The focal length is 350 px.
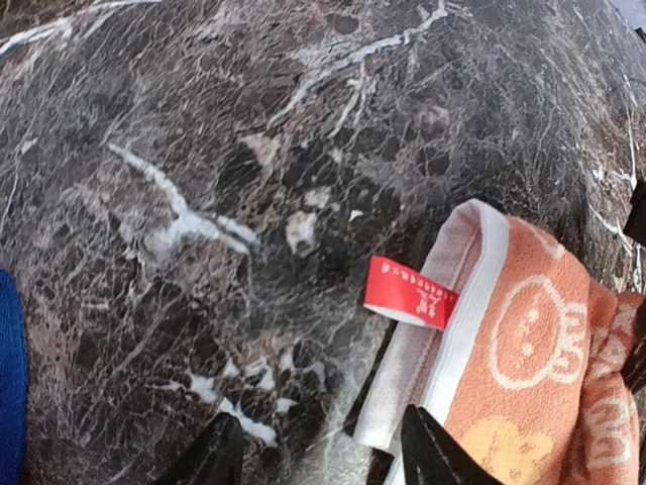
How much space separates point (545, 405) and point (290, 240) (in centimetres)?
13.3

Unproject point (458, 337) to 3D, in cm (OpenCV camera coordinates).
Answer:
(5.1, 3.3, 11.3)

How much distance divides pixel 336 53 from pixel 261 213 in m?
0.087

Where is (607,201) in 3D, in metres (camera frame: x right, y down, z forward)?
(0.209, -0.030, 0.185)

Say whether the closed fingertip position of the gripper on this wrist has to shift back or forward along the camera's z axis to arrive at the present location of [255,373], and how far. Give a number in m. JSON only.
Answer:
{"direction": "forward", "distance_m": 0.022}

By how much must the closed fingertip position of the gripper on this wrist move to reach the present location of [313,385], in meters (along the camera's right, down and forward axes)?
(-0.003, -0.003, 0.026)

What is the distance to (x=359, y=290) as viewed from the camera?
12.9 cm

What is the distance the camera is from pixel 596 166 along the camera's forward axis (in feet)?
0.616

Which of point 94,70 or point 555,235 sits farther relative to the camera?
point 555,235

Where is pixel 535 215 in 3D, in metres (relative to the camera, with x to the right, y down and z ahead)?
(0.119, -0.015, 0.160)

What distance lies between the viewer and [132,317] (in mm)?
107

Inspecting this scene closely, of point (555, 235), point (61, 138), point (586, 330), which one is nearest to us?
point (61, 138)

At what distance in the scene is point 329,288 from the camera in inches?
4.96

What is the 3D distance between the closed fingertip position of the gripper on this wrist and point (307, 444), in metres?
0.029

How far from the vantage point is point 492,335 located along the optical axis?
11.7cm

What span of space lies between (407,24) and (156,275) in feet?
0.585

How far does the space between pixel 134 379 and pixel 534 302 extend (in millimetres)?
157

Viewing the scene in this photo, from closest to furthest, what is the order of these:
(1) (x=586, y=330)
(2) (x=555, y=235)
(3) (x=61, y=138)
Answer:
(3) (x=61, y=138)
(1) (x=586, y=330)
(2) (x=555, y=235)

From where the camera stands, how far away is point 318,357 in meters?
0.121

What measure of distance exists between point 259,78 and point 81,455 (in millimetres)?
167

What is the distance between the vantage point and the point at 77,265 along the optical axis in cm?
10.5

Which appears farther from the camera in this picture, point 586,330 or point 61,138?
point 586,330

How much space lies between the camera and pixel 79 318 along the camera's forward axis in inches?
4.01

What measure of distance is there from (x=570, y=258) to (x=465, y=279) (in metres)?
0.063

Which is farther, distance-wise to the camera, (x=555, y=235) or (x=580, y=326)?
(x=555, y=235)

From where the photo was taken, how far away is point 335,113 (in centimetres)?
14.0

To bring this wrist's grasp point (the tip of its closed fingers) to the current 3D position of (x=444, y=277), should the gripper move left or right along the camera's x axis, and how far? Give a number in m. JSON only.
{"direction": "right", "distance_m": 0.048}
